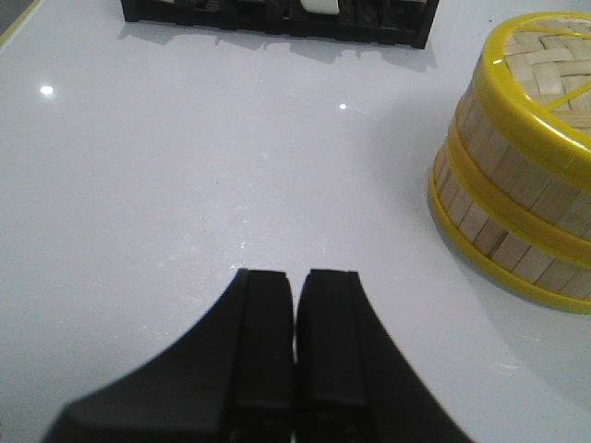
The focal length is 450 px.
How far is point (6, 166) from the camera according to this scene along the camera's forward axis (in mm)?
417

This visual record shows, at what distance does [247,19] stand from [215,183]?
0.29 meters

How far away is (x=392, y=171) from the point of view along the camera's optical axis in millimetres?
456

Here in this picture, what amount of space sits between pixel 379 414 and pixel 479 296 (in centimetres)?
32.9

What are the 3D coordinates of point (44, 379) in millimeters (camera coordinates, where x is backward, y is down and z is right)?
(-295, 116, -163)

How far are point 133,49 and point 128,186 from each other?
236 mm

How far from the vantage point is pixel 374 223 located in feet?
1.34

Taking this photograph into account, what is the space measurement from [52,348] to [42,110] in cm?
27.2

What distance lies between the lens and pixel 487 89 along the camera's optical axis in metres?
0.33

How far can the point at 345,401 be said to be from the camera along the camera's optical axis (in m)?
0.07

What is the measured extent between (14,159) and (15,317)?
0.17 m

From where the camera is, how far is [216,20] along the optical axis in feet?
1.99

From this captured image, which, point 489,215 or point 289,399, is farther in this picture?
point 489,215

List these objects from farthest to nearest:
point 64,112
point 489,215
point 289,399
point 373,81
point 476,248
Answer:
point 373,81, point 64,112, point 476,248, point 489,215, point 289,399

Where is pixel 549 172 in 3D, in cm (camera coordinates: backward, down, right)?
(-29.6, -1.9, 16.4)

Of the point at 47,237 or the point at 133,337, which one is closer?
the point at 133,337

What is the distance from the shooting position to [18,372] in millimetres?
297

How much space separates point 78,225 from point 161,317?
0.377ft

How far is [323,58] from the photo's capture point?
586mm

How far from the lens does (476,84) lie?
0.35 meters

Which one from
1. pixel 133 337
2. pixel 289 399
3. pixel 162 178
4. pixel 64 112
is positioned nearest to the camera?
pixel 289 399

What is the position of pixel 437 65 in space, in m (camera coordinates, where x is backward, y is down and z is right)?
(-0.596, -0.177, 0.185)

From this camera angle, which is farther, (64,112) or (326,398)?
(64,112)
